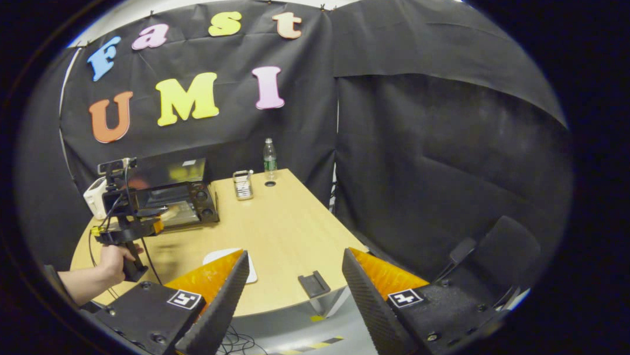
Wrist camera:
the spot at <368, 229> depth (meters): 1.263
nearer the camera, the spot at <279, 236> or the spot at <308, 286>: spot at <308, 286>
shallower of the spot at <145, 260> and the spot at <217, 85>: spot at <145, 260>
